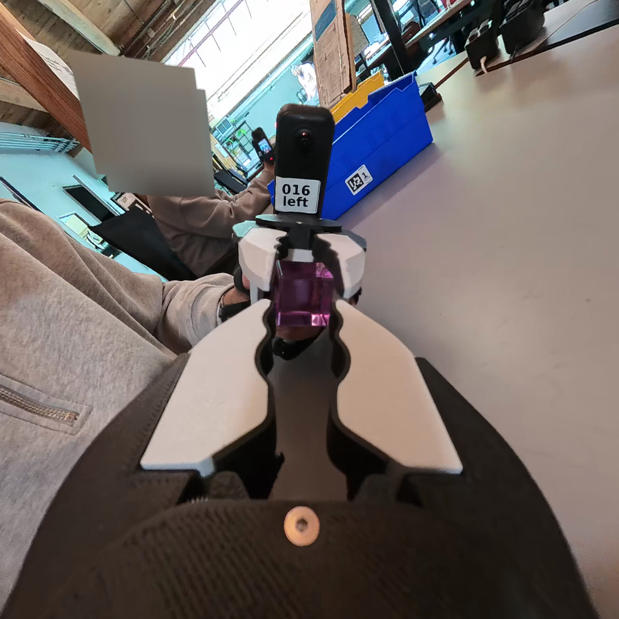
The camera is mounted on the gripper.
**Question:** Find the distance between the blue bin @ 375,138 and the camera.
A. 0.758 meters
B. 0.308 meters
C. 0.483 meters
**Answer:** C. 0.483 meters

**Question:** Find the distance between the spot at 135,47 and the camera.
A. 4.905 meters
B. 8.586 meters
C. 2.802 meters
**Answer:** A. 4.905 meters

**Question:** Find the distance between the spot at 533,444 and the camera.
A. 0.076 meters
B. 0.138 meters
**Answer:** B. 0.138 meters

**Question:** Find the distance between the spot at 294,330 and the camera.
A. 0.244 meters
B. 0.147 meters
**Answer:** A. 0.244 meters

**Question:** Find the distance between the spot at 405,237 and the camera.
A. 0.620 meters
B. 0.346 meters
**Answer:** B. 0.346 meters

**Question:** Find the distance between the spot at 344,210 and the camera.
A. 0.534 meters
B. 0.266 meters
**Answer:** A. 0.534 meters

